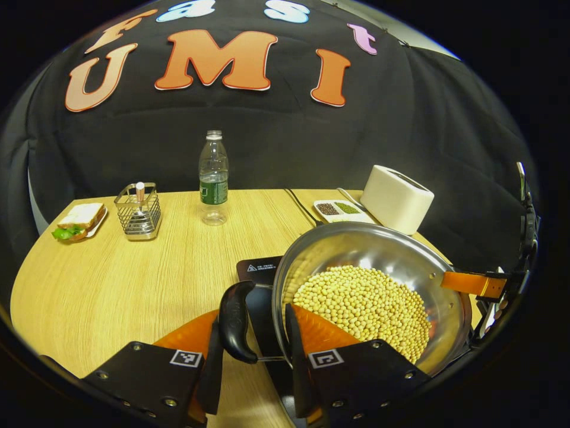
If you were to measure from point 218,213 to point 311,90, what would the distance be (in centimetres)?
57.4

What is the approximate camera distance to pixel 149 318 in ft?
0.582

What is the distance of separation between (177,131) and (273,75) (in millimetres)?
383

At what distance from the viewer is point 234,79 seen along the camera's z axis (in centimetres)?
44.0

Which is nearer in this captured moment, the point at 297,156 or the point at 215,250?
the point at 215,250

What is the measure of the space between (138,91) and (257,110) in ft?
1.348

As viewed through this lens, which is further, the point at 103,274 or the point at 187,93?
the point at 187,93

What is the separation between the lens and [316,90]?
541 mm

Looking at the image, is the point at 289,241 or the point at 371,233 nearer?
the point at 371,233

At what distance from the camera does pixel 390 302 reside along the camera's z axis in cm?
20.8

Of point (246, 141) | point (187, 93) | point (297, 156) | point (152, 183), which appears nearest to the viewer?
point (152, 183)

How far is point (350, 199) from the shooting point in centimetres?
63.9

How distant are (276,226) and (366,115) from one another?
667 millimetres

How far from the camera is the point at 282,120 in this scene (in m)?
0.582

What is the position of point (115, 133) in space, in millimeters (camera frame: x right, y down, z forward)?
(-544, -319, 385)

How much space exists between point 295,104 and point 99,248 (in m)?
0.736

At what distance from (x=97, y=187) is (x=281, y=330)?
2.689ft

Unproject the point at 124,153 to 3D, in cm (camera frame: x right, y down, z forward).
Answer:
(-53.4, -24.5, 44.4)

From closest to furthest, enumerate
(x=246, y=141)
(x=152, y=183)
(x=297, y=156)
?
1. (x=152, y=183)
2. (x=246, y=141)
3. (x=297, y=156)

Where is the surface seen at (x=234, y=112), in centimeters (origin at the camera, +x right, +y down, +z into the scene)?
(-14.6, -37.1, 51.4)

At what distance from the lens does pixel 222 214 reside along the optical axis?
16.21 inches

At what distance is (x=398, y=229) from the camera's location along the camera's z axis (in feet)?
1.504

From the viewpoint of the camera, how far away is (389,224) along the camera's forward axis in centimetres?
48.2
